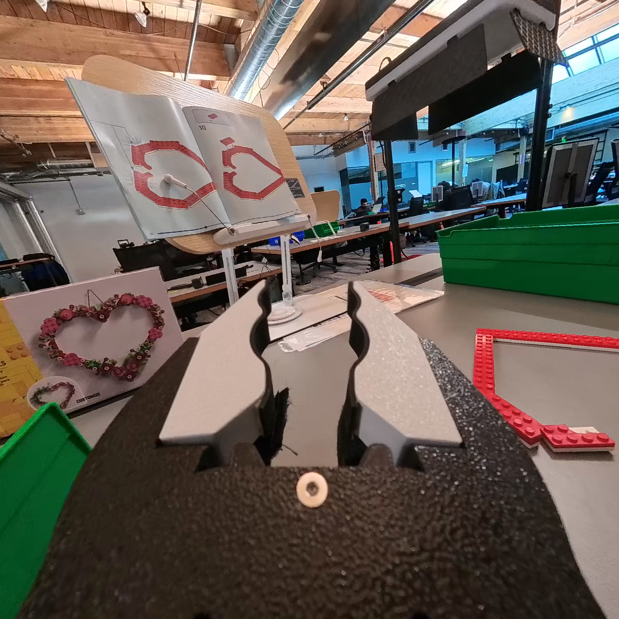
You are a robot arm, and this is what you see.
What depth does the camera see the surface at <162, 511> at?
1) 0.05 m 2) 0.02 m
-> 1
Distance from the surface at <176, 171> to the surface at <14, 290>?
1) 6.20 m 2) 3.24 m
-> 1
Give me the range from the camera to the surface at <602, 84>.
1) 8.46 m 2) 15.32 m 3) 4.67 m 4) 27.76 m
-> 3
